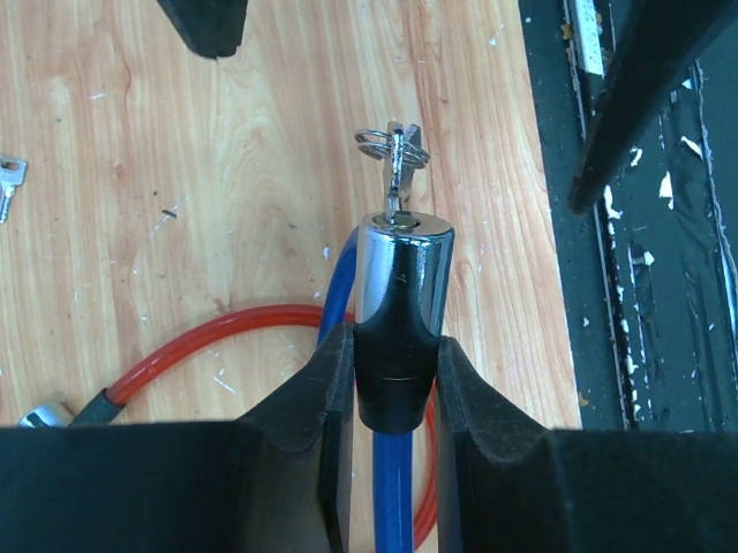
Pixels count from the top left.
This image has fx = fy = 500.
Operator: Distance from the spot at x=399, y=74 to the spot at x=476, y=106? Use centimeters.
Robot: 5.1
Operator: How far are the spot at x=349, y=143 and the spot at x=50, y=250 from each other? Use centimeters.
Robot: 19.9
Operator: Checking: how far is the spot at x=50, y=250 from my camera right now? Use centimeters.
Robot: 32.4
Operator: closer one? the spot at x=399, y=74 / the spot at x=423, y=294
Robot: spot at x=423, y=294
